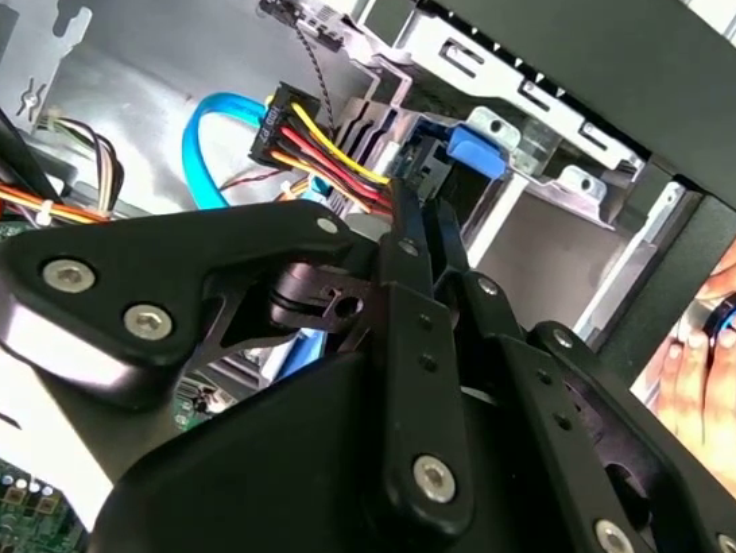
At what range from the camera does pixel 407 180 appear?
162 mm

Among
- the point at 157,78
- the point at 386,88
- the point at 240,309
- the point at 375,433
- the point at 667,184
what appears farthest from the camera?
the point at 157,78

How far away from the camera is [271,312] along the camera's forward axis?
0.113 metres

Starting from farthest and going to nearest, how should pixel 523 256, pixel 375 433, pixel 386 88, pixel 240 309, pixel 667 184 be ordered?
pixel 523 256, pixel 386 88, pixel 667 184, pixel 240 309, pixel 375 433

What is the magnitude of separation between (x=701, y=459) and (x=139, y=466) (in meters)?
0.428

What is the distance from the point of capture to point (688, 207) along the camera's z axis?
0.517ft

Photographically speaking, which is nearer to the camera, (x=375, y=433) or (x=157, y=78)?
(x=375, y=433)

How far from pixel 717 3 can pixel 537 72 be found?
271mm

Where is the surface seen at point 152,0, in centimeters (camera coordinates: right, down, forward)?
(-10.7, -13.7, 25.9)

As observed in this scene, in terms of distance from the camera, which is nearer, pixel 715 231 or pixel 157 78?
pixel 715 231

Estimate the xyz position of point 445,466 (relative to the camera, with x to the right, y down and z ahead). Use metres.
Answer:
(0.010, 0.024, 0.068)

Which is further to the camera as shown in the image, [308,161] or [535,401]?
[308,161]

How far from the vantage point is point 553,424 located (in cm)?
8.1

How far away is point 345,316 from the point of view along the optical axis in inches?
4.66

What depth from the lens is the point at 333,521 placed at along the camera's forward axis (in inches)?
2.51

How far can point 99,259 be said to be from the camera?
7.7 centimetres

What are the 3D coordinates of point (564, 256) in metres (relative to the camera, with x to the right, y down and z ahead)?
(0.081, -0.008, 0.217)

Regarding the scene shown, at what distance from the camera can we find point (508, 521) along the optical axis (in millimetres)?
73

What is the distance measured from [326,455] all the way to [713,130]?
143 millimetres

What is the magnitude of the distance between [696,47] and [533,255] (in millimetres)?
118

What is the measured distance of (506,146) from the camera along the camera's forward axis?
15.3 cm

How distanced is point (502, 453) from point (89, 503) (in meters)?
0.058

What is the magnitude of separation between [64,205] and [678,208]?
0.681 feet
